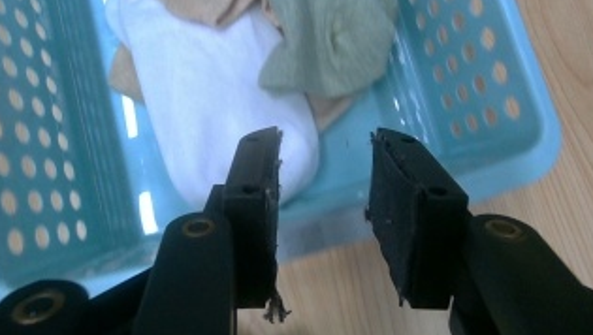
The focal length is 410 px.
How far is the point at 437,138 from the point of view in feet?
0.738

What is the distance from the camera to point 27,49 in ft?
0.614

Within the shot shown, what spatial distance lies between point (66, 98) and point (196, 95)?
7.4 cm

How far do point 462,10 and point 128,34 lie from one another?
16.4cm

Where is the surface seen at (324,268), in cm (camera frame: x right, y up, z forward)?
(1.5, -5.4, 22.3)

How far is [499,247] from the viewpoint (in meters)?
0.068

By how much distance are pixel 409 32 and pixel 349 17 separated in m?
0.050

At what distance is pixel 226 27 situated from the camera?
0.208m

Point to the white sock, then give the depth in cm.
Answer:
(208, 96), 20.2 cm

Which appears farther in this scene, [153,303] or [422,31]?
[422,31]

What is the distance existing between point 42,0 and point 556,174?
301 mm

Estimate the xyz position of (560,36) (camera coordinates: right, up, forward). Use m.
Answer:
(0.156, 0.078, 0.241)

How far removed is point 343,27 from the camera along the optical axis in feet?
0.652

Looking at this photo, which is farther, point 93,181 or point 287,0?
point 93,181

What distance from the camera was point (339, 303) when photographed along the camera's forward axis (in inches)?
8.76

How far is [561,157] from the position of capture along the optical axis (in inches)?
9.29

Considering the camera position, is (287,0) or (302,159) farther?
(302,159)

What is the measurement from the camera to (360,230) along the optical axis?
14.7cm
